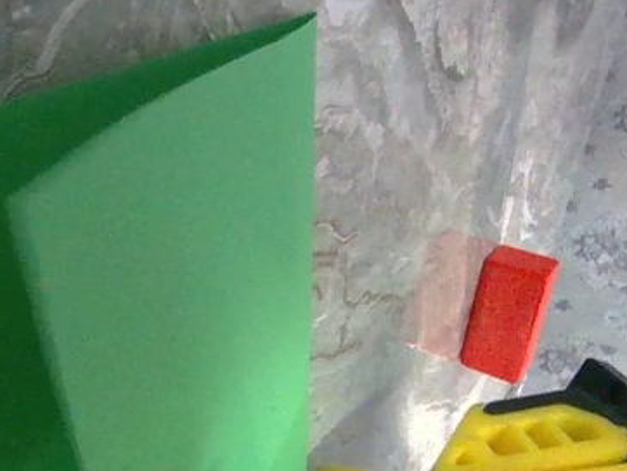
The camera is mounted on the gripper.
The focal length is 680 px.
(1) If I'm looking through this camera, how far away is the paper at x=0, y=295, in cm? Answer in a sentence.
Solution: In camera coordinates, the paper at x=0, y=295 has a depth of 8.0 cm.
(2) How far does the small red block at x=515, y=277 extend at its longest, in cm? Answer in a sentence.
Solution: The longest measurement of the small red block at x=515, y=277 is around 6.4 cm.
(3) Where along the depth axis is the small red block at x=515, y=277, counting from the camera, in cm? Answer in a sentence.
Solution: The small red block at x=515, y=277 sits 32.5 cm from the camera.
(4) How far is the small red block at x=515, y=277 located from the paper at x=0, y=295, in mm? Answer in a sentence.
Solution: The direct distance between the small red block at x=515, y=277 and the paper at x=0, y=295 works out to 298 mm.
